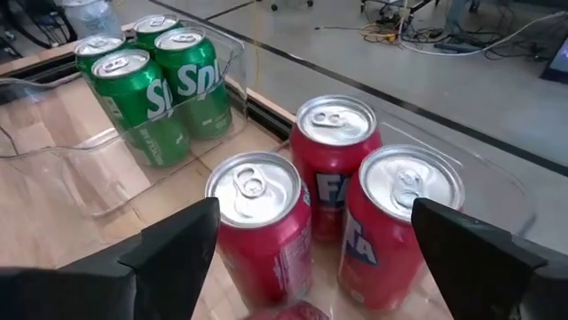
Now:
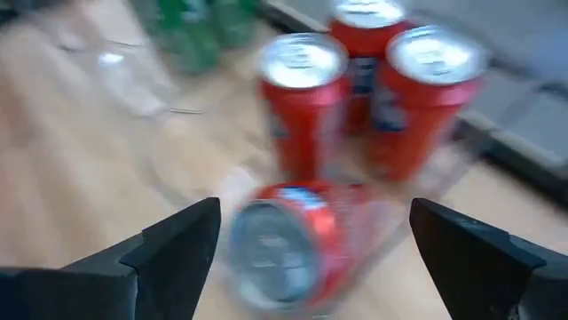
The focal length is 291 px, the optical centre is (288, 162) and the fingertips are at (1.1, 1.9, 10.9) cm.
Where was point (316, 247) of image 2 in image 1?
out of view
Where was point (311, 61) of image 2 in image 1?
[268, 188]
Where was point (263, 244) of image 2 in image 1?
out of view
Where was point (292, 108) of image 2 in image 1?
[251, 247]
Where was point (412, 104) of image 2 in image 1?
[384, 240]
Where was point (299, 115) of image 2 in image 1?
[259, 254]
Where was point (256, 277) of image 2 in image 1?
out of view
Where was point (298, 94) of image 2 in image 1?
[255, 233]
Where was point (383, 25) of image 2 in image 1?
[353, 141]
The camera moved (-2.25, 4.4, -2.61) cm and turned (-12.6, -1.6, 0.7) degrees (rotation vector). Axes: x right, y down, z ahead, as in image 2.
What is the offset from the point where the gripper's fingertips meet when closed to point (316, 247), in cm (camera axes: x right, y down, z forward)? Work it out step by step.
Same point in image 1: out of view, so can't triangulate
Estimated depth ~ 12.8 cm
Right of the camera = (x - centre x) * depth / focal length = (316 - 288) * 12.8 / 291 = 1.2 cm
Down from the camera = (y - centre y) * depth / focal length = (247 - 162) * 12.8 / 291 = 3.7 cm
From the fingertips = (right, down, depth) - fingertips = (1.2, 3.7, 12.8) - (1.1, 1.9, 10.9) = (0.1, 1.8, 1.9) cm
Between the fingers? no
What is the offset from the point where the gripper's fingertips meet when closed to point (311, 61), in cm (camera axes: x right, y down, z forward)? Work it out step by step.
Same point in image 1: (268, 188)
Lens distortion: small
Corrected for the turn = (268, 188) rotated by (12.6, 1.6, -0.7) degrees = (276, 124)
Shift in y = 124 - 61 = 63 px
Pixels from centre = 124 - 162 = -38 px
Depth = (focal length * move down - pixels from centre * move ahead) / shift = (291 * 4.4 - (-38) * (-2.61)) / 63 = (1280.4 - 99.18) / 63 = 1181.22 / 63 = 18.7 cm
Right of the camera = (x - centre x) * depth / focal length = (311 - 288) * 18.7 / 291 = 1.5 cm
Down from the camera = (y - centre y) * depth / focal length = (61 - 162) * 18.7 / 291 = -6.5 cm
From the fingertips = (right, down, depth) - fingertips = (1.5, -6.5, 18.7) - (1.1, 1.9, 10.9) = (0.4, -8.4, 7.8) cm
Between the fingers? no
